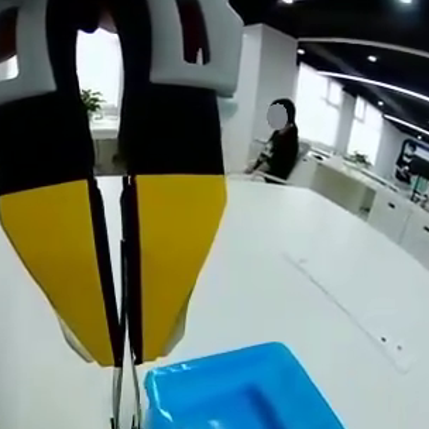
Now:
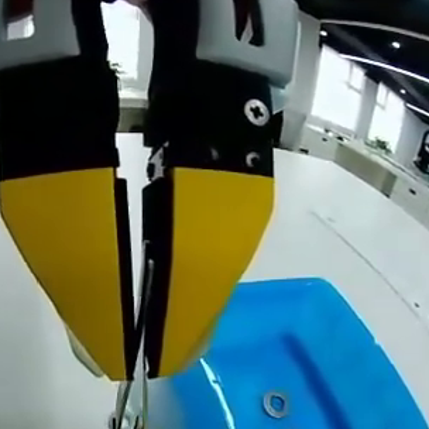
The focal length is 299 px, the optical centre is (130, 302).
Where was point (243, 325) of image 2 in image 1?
[209, 385]
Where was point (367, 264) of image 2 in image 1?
[335, 304]
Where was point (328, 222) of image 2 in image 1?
[299, 263]
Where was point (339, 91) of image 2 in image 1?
[317, 107]
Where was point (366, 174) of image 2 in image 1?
[342, 197]
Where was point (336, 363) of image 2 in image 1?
[290, 411]
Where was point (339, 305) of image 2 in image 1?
[292, 364]
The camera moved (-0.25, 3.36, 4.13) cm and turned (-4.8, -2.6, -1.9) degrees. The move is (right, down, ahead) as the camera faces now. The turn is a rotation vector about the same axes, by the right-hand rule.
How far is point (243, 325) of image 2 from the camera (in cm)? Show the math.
In image 1: (209, 385)
Lens distortion: too large to triangulate
Depth by eye: about 17.9 cm
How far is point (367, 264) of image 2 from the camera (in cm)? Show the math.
In image 1: (335, 304)
Lens distortion: too large to triangulate
Depth by eye: about 30.3 cm
